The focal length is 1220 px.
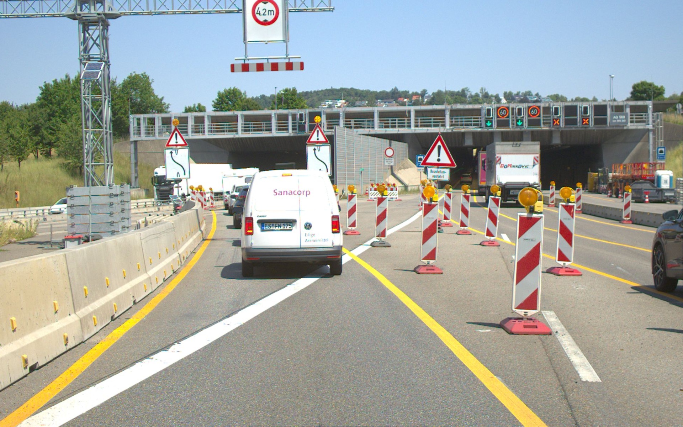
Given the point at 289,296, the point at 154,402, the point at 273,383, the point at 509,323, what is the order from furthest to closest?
the point at 289,296, the point at 509,323, the point at 273,383, the point at 154,402

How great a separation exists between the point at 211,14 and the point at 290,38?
234cm

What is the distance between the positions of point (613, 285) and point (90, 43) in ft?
58.7

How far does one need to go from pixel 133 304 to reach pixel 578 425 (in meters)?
8.07

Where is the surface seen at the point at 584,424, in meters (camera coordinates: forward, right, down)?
(7.96, 1.60, 1.39)

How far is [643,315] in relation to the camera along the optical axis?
15.0 m

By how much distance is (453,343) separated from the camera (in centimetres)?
1200

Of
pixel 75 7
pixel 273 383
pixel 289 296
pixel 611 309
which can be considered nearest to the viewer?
pixel 273 383

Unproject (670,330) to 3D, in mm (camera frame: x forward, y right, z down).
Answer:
(13365, 3625, 1319)

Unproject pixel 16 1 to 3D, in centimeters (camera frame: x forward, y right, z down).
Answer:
(3309, -875, -559)

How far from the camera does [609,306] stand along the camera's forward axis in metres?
16.2

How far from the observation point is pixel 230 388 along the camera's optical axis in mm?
9346

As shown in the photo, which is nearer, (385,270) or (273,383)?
(273,383)

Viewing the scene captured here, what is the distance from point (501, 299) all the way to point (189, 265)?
26.8 feet

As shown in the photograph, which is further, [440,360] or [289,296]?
[289,296]

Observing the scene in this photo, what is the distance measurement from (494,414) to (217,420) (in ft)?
6.27

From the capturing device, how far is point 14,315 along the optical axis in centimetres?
969

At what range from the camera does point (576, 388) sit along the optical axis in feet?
31.1

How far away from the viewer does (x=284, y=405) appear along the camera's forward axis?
8.68m

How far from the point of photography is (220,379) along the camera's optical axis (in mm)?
9835

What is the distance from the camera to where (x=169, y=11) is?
3318cm

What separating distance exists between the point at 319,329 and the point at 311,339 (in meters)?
0.84
